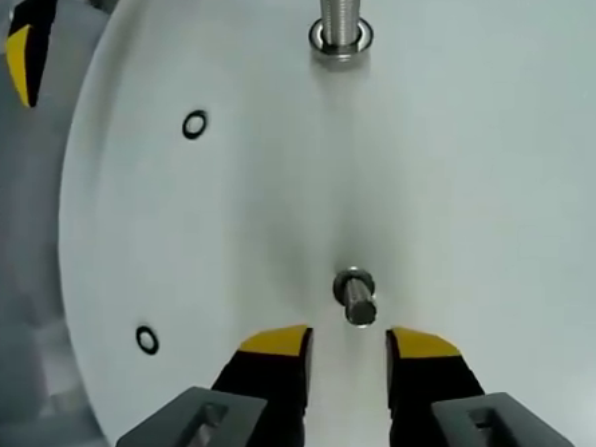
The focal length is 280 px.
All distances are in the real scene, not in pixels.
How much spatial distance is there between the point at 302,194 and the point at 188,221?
0.065 metres

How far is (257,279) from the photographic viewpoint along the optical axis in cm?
14.1

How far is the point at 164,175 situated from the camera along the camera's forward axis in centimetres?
15.6

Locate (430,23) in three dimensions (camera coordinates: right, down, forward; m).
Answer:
(0.084, -0.133, 0.139)

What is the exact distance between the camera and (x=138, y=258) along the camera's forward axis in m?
0.154

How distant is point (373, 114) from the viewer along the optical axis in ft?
0.458

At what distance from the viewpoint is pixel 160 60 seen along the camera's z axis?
167 millimetres

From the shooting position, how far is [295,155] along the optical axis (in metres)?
0.144

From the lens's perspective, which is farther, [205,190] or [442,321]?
[205,190]

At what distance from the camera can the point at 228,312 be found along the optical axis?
0.142 meters

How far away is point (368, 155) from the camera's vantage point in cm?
13.8

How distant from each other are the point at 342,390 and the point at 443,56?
0.202 m

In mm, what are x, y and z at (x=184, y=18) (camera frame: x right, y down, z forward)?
(-98, -159, 170)

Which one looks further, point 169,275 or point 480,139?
point 169,275

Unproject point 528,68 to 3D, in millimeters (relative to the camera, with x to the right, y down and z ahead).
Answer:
(155, -106, 125)

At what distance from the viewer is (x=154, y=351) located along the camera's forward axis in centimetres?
14.8

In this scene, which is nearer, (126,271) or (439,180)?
(439,180)

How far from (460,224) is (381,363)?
8.2cm

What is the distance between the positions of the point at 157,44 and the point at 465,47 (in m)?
0.225

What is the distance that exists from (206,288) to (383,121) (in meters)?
0.130

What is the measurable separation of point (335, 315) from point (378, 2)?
0.200 meters
